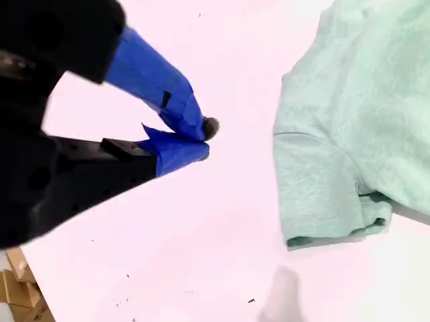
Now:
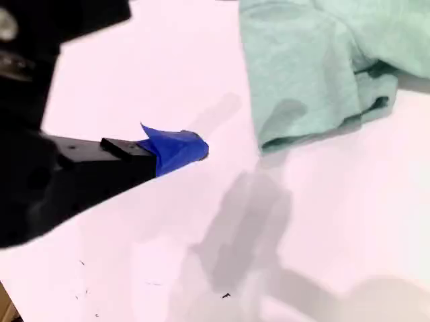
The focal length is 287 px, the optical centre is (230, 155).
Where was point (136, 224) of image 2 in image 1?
[170, 227]
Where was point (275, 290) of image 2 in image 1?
[286, 277]
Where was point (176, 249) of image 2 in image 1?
[204, 247]
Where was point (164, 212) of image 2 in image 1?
[196, 218]
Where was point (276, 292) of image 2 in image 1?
[287, 278]
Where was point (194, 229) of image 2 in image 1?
[222, 231]
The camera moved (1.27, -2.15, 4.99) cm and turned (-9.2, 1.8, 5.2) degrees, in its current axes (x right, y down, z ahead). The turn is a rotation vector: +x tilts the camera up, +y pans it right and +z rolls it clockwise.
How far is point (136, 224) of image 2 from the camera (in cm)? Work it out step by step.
Match in image 1: (170, 227)
Lens distortion: too large to triangulate
Depth by eye ≈ 21.0 cm
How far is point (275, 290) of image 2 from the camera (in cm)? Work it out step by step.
Match in image 1: (286, 277)
Lens distortion: too large to triangulate
Depth by eye ≈ 13.8 cm
